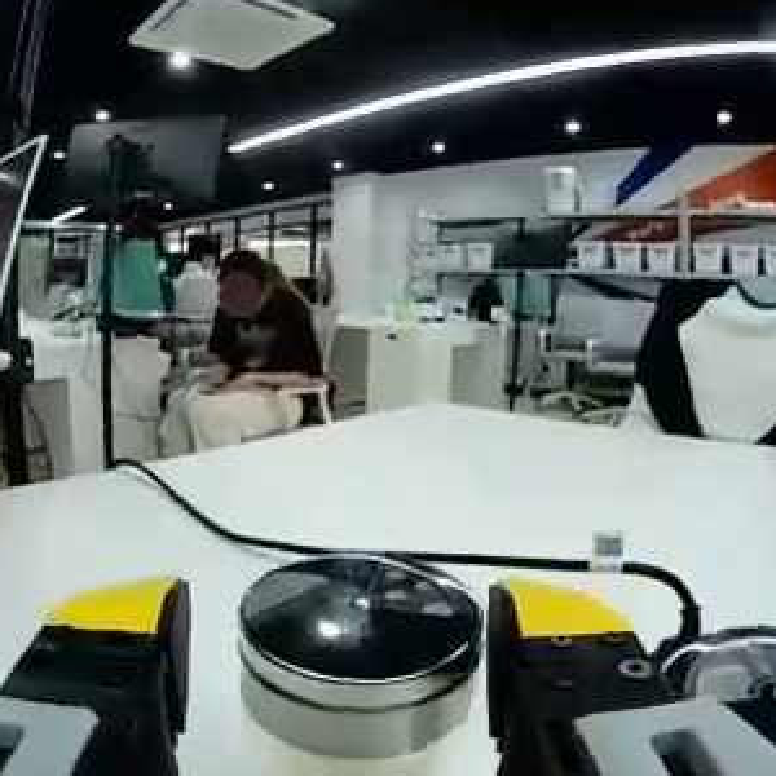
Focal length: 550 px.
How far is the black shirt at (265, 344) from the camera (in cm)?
216.9
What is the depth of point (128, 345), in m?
2.060
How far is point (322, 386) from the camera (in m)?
2.164
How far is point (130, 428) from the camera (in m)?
2.009
